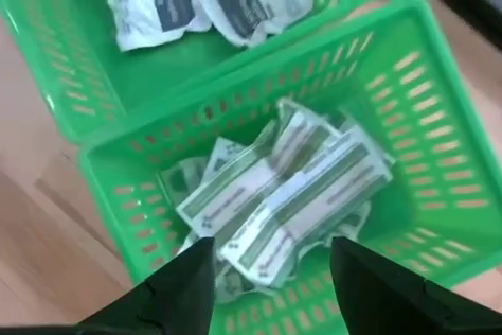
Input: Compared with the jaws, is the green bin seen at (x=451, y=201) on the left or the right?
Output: right
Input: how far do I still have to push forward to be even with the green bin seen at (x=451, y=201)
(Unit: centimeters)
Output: 5.9
